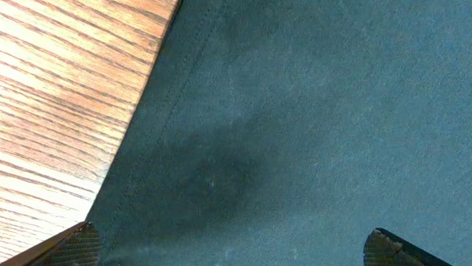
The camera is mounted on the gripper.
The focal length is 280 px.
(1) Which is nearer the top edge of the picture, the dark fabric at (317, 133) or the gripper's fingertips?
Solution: the dark fabric at (317, 133)
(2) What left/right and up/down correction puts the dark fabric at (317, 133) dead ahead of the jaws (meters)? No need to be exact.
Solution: 0.05 right; 0.00 up
